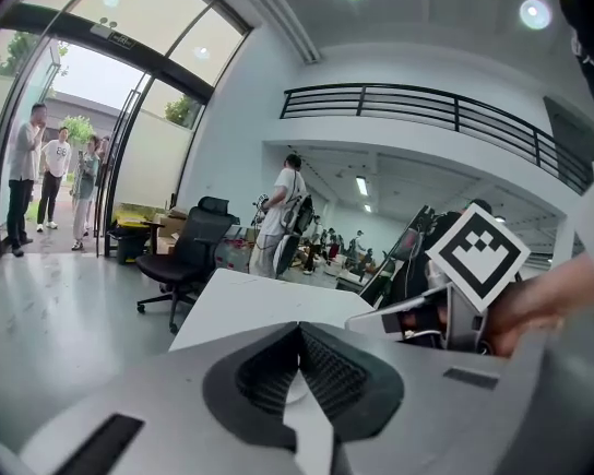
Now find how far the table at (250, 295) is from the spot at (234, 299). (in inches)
2.8 in.
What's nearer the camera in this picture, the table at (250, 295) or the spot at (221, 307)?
The spot at (221, 307).
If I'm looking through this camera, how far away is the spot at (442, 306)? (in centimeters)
9.8 cm.
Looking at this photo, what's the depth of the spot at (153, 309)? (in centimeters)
110.4 cm.
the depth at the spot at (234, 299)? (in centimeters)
46.7 cm.
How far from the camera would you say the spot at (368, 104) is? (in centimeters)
215.9 cm.
